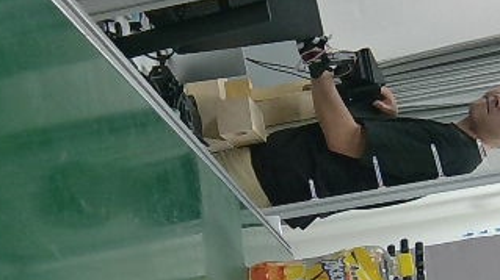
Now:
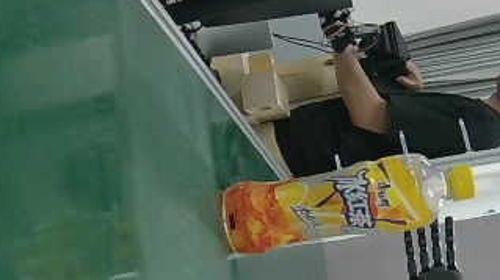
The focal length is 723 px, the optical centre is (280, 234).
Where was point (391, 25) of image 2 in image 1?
[365, 52]
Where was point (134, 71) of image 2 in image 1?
[76, 105]
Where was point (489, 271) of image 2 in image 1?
out of view
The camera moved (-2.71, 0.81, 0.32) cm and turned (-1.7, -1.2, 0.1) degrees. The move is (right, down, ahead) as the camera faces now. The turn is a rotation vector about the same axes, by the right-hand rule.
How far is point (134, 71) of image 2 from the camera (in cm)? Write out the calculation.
Same point in image 1: (76, 105)
Lens distortion: small
Corrected for the turn = (76, 105) rotated by (1.7, 1.2, -0.1) degrees = (91, 84)
Disparity in x = 91 − 134 = -43 px
Pixels from centre = 91 − 280 = -189 px
Depth = (focal length × move right − pixels from centre × move ahead) ÷ disparity = (723 × (-2.71) − (-189) × 0.32) ÷ (-43) = (-1959.33 − (-60.48)) ÷ (-43) = -1898.85 ÷ (-43) = 44.2 cm
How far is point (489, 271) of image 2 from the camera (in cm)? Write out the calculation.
Same point in image 1: out of view, so can't triangulate
Estimated depth ≈ 170.4 cm
